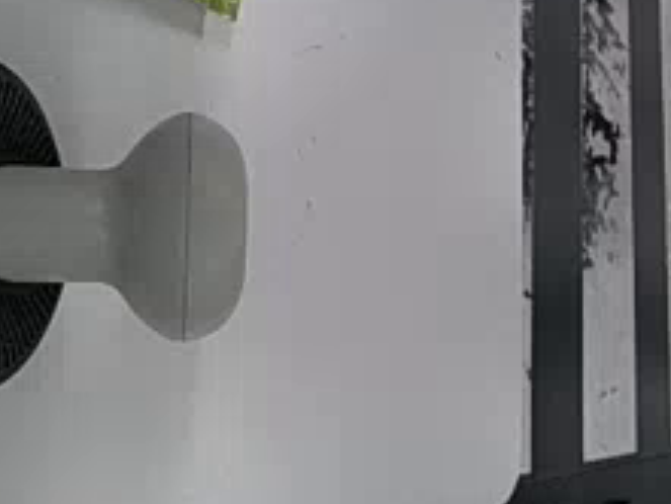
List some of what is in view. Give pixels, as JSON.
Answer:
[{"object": "scanner", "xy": [186, 226]}]

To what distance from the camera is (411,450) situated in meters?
0.41

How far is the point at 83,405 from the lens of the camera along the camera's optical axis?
0.26 m

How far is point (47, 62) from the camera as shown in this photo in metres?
0.25

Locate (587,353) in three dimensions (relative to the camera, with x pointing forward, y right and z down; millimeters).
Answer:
(2259, 810, 328)

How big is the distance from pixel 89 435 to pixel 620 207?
8.304 feet

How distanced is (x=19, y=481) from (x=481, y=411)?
12.17 inches

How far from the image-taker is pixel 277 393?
0.34m

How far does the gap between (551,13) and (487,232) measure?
1990 mm

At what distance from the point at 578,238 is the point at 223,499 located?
2.12 meters

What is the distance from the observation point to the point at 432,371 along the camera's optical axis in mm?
425

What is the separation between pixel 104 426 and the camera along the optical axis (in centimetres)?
26.8

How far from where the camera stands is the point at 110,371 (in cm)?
27.0

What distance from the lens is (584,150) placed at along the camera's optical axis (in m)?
2.33

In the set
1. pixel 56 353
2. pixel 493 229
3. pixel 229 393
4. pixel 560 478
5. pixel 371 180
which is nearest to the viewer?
pixel 56 353

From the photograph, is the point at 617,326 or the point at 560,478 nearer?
the point at 560,478

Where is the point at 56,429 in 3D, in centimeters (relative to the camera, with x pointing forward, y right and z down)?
(25.3, -11.0, 7.0)

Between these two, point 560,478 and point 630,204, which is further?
point 630,204
